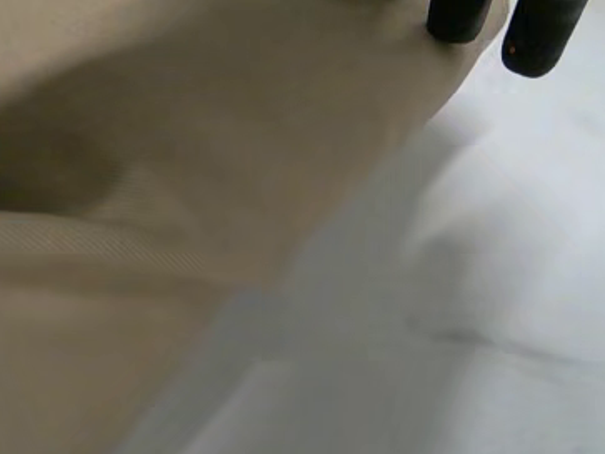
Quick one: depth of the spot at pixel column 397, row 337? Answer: 6.9 inches
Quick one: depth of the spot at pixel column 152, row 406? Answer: 5.2 inches
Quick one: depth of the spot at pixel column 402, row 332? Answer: 7.0 inches
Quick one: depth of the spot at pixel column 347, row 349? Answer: 6.6 inches
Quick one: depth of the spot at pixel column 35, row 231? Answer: 4.4 inches
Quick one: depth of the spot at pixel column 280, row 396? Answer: 6.0 inches
